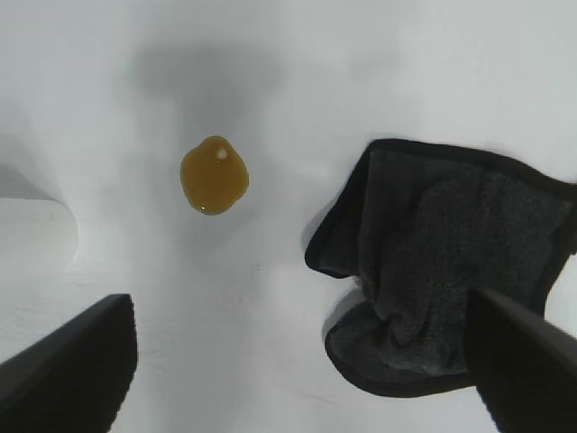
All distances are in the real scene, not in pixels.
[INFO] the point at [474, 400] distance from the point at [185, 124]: 9 inches
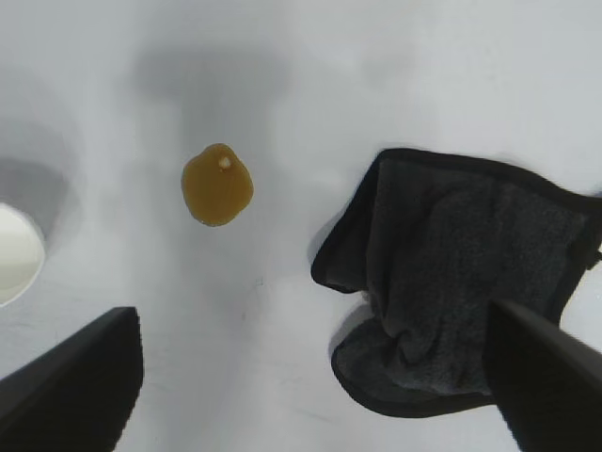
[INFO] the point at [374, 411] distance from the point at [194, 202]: 6 inches
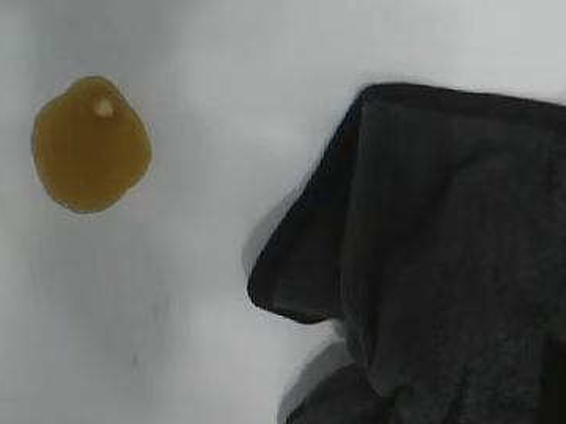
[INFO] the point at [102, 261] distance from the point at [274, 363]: 3 inches
